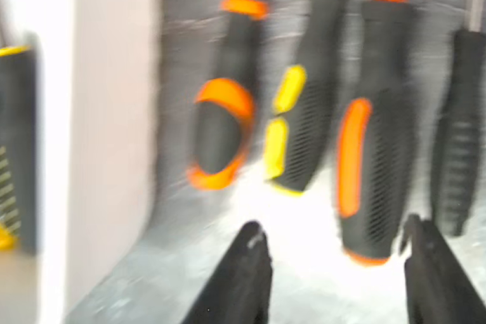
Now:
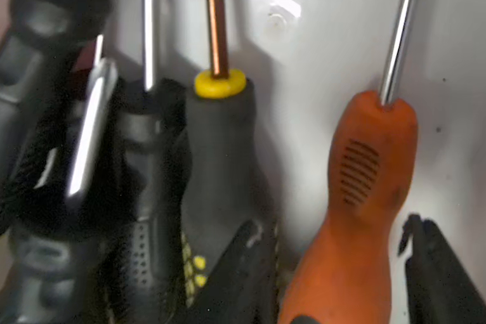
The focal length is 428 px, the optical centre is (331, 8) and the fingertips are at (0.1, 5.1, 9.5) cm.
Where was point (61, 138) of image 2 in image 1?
out of view
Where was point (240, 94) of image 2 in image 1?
[18, 54]
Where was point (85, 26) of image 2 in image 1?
out of view
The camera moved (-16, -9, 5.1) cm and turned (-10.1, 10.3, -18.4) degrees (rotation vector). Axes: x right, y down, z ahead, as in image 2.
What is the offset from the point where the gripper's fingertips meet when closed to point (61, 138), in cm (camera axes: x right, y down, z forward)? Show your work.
In image 1: out of view, so can't triangulate
Depth by eye ≈ 11.3 cm
Right of the camera ≈ -7.1 cm
Down from the camera ≈ 3.2 cm
Offset = (right, down, depth) - fingertips = (-7.1, 3.2, 11.3) - (0.1, 5.1, 9.5) = (-7.2, -1.9, 1.8) cm
Would closing now pinch that exact spot? no
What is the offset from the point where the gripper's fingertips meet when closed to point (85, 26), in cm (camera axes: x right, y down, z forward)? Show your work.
In image 1: out of view, so can't triangulate
Depth by eye ≈ 9.8 cm
Right of the camera = (x - centre x) × depth / focal length = (85 - 331) × 9.8 / 428 = -5.6 cm
Down from the camera = (y - centre y) × depth / focal length = (26 - 8) × 9.8 / 428 = 0.4 cm
Offset = (right, down, depth) - fingertips = (-5.6, 0.4, 9.8) - (0.1, 5.1, 9.5) = (-5.7, -4.7, 0.3) cm
Would closing now pinch that exact spot? no
